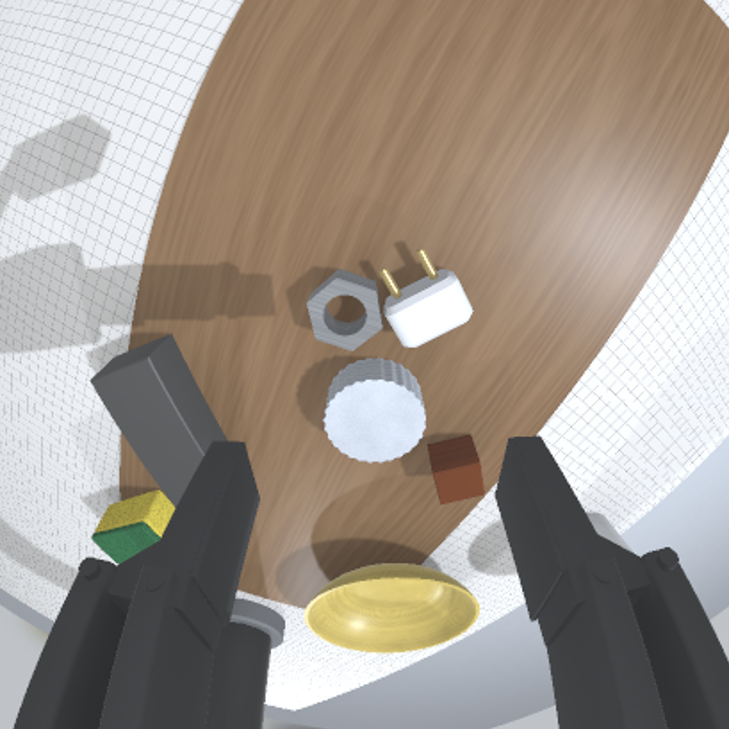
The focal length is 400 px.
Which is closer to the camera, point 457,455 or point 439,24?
point 439,24

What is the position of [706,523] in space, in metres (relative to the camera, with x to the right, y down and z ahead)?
(1.818, 0.794, 1.441)

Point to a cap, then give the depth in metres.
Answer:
(375, 410), 0.200 metres

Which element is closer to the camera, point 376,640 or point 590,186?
point 590,186

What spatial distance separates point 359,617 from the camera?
1.062 ft

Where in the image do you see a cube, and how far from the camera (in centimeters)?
(457,469), 21.2 centimeters

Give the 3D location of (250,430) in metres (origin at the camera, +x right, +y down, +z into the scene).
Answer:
(-0.070, 0.039, 0.236)

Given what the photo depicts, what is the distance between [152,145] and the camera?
161mm

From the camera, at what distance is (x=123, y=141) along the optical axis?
159mm

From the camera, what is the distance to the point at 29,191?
16.4cm

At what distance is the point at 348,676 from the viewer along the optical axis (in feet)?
1.462

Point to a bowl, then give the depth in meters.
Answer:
(391,608), 0.328 meters

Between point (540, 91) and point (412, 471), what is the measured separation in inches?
9.05

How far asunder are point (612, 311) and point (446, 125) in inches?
5.27

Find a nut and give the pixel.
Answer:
(339, 328)

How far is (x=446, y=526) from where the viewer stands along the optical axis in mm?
275

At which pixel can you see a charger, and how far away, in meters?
(425,303), 0.174 meters

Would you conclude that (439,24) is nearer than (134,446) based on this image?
Yes

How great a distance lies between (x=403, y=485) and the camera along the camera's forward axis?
0.255 meters

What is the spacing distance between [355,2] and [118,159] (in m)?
0.137

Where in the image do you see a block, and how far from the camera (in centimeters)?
(159,412), 19.4 centimeters

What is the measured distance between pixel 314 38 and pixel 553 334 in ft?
0.633

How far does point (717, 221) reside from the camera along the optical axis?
0.543ft
